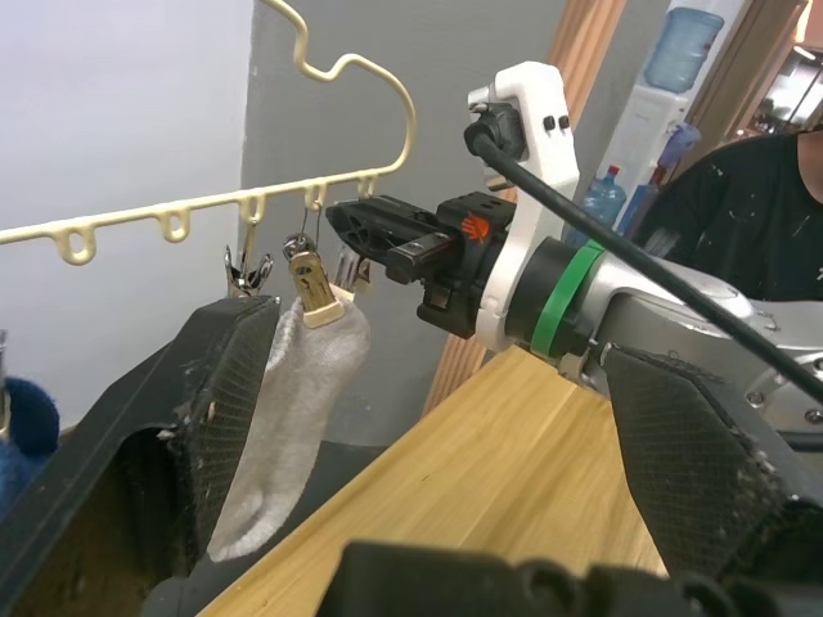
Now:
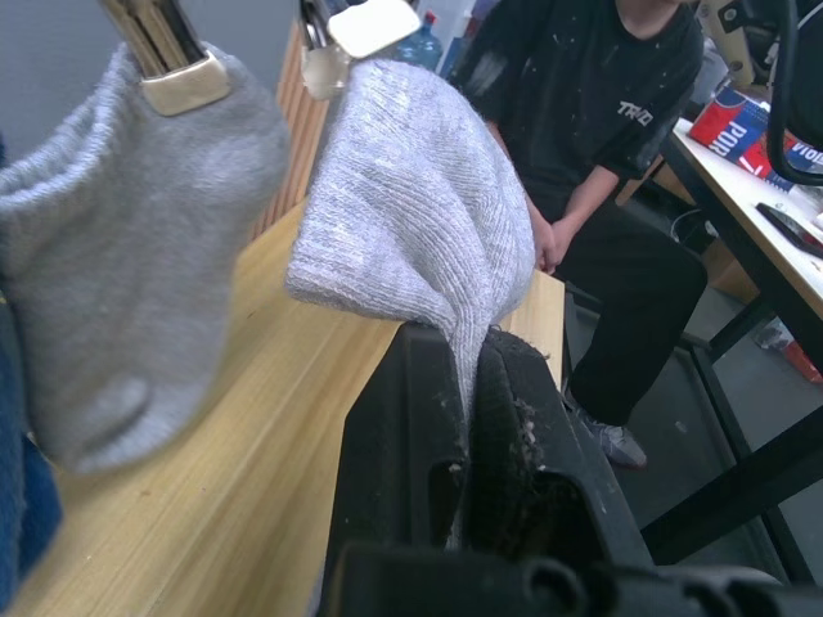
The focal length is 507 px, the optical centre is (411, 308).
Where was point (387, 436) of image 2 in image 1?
on the gripper
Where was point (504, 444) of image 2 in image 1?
on the gripper
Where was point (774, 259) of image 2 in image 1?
out of view
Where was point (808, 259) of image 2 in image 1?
out of view
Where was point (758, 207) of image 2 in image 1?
out of view
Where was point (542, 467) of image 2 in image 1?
on the gripper
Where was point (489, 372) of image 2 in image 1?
on the gripper
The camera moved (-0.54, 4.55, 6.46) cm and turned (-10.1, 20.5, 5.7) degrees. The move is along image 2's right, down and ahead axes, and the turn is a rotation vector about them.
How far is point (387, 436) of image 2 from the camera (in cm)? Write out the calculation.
Match in image 1: it moves with the camera, so can't triangulate
Estimated depth ~ 6.4 cm
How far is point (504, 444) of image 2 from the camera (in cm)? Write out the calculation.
Match in image 1: it moves with the camera, so can't triangulate
Estimated depth ~ 6.8 cm
